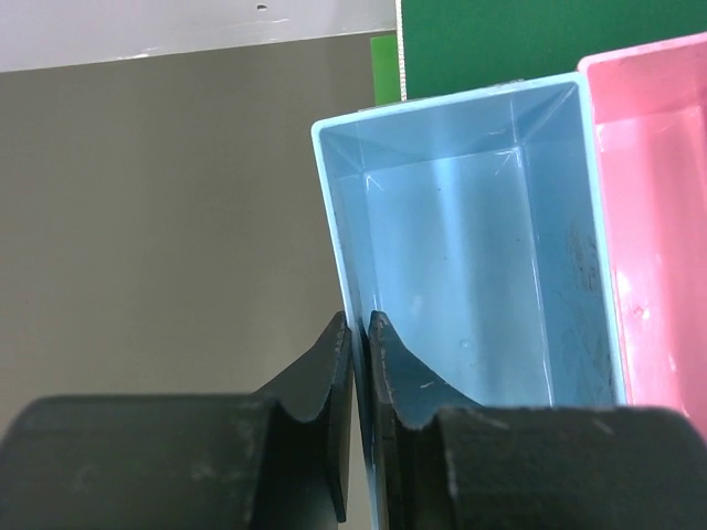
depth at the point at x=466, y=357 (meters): 0.176
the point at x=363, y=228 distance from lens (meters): 0.168
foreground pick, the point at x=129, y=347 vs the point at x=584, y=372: point at x=584, y=372
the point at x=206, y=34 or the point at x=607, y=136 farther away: point at x=206, y=34
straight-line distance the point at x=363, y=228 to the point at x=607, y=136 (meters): 0.109
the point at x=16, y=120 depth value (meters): 0.341
